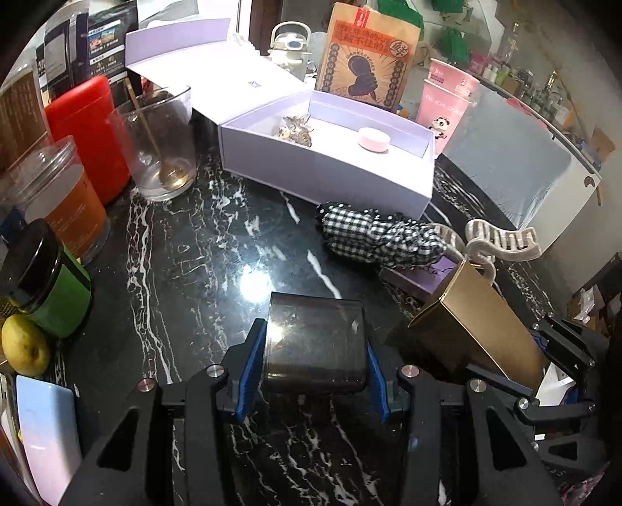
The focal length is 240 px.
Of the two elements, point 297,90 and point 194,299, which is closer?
point 194,299

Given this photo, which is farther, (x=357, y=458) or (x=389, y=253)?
(x=389, y=253)

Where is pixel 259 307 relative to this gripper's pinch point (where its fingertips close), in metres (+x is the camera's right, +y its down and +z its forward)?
(-0.036, -0.003, 0.037)

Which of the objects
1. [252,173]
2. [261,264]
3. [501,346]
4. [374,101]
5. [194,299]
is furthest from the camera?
[374,101]

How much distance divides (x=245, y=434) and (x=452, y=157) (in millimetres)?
1008

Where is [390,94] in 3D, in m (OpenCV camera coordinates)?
(0.145, -0.302, 0.332)

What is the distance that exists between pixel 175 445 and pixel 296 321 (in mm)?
123

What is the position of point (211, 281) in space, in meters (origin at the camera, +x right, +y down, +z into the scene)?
(-0.076, 0.014, 0.173)

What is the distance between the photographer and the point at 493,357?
0.09 metres

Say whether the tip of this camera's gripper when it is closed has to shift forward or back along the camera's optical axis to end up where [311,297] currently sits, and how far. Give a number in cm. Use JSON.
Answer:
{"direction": "back", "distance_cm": 2.4}

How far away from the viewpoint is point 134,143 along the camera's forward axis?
0.15m

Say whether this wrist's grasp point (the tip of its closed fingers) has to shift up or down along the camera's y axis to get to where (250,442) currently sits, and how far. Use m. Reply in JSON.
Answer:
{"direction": "down", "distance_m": 0.074}

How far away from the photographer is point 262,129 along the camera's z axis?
28.2 centimetres

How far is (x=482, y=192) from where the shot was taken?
0.33 meters

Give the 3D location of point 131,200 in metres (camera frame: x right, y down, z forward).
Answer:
(-0.208, -0.074, 0.214)

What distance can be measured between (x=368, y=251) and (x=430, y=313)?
0.08 m

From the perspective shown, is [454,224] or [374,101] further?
[374,101]

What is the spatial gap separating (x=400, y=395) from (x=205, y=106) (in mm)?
303

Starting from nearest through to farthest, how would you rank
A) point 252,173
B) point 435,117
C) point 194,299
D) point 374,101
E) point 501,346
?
point 501,346, point 194,299, point 252,173, point 435,117, point 374,101

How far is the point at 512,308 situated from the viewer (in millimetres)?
193

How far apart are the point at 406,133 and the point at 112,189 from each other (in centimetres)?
42.7

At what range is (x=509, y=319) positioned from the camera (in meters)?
0.11

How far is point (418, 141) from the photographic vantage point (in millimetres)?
322

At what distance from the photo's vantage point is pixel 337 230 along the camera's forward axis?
0.590ft

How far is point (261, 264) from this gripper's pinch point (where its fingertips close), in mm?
78

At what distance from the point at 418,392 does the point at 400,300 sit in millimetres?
127

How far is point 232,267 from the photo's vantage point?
0.18 metres
